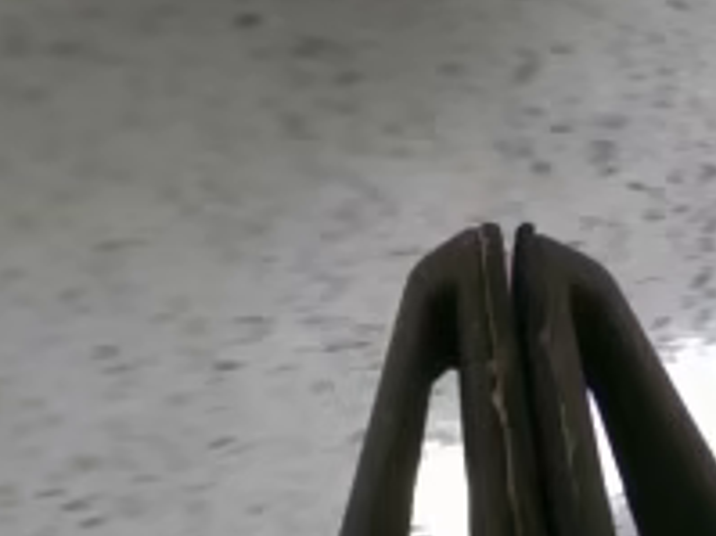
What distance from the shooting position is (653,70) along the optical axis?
0.237 meters

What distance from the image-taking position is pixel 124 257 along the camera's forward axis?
0.823 feet

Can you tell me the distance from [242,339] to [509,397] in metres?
0.158

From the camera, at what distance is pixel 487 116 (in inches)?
9.48

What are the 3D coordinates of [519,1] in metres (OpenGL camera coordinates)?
(0.033, 0.054, -0.236)

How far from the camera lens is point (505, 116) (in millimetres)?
241

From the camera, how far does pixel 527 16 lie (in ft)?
0.777

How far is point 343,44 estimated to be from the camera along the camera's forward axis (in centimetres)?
24.0

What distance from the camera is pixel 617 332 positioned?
10.5 cm

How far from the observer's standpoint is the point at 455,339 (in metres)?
0.113

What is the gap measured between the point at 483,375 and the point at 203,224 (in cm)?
15.4

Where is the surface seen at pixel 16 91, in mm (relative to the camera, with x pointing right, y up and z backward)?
(-70, 36, -246)

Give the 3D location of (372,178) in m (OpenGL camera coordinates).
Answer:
(0.003, 0.018, -0.244)

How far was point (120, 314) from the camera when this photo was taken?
0.253m
